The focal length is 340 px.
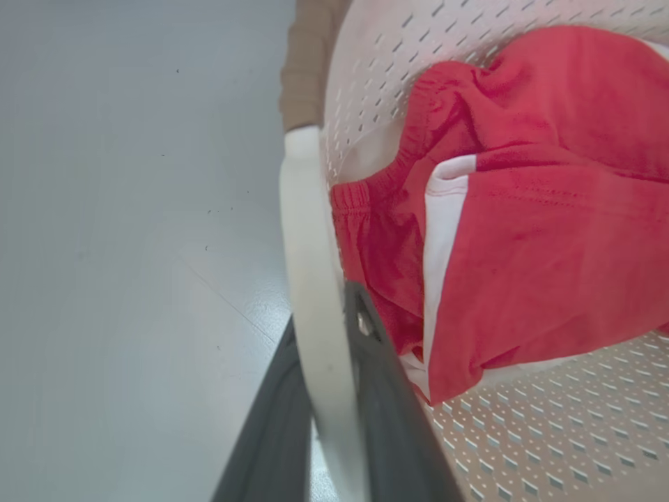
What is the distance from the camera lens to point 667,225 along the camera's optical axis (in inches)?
5.89

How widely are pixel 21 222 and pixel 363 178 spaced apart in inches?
8.70

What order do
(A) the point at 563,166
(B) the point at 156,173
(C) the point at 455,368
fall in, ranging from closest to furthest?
(A) the point at 563,166 → (C) the point at 455,368 → (B) the point at 156,173

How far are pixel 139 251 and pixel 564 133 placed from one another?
0.251 m

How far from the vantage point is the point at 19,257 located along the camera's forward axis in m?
0.215

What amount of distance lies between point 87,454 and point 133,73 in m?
0.254

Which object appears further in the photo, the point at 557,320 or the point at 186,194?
the point at 186,194

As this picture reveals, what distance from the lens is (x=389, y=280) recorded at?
199mm

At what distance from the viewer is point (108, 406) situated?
0.224 meters

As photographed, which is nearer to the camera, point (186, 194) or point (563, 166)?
point (563, 166)

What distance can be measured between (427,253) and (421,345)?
0.191ft

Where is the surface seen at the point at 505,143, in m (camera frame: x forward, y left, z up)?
(0.154, -0.080, 0.050)

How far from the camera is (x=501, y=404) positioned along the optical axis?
19.1cm

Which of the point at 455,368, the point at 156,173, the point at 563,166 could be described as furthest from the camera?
the point at 156,173

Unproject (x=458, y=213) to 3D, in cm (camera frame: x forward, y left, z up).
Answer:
(16.6, -6.1, 1.9)

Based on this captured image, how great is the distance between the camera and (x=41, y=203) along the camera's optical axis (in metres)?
0.213

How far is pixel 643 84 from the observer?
0.153 metres

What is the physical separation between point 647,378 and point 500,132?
0.163 metres

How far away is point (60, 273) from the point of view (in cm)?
21.7

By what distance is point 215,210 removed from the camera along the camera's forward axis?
22.0 centimetres

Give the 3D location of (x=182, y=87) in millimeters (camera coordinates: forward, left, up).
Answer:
(214, 98, 106)

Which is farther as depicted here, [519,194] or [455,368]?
[455,368]

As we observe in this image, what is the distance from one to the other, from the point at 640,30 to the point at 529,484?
232mm
